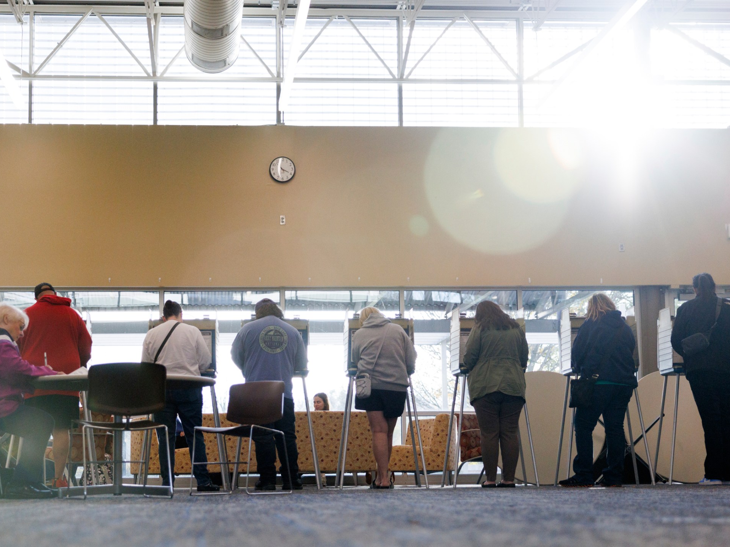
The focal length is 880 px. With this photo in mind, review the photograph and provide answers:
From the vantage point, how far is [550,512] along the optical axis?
289 cm

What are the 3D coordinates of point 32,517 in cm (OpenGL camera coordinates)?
(-109, -80, -291)

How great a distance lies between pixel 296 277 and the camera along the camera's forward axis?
919cm

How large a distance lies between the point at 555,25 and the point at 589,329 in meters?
5.78

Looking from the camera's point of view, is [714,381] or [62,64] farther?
[62,64]

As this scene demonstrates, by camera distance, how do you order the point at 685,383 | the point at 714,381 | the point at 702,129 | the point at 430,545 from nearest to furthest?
the point at 430,545 → the point at 714,381 → the point at 685,383 → the point at 702,129

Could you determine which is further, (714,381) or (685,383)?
(685,383)

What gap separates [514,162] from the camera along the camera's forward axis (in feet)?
31.6

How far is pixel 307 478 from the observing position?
8.06 metres

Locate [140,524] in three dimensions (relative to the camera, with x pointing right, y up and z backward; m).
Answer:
(-0.65, -0.73, -2.54)

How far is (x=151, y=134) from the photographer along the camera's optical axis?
9.37 meters

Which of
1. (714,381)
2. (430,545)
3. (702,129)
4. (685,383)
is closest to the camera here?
(430,545)

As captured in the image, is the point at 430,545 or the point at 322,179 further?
the point at 322,179

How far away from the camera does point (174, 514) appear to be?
292 cm

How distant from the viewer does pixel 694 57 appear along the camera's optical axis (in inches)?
423

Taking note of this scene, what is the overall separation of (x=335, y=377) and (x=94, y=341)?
8.35 feet

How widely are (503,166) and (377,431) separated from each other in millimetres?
4324

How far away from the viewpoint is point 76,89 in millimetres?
10173

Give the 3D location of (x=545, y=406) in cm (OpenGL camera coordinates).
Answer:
(166, -123, -810)

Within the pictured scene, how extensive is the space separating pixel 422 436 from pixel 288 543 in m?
6.41

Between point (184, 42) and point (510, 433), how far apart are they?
6173 mm

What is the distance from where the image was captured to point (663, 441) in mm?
7951

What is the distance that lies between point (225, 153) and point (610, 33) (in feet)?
13.6
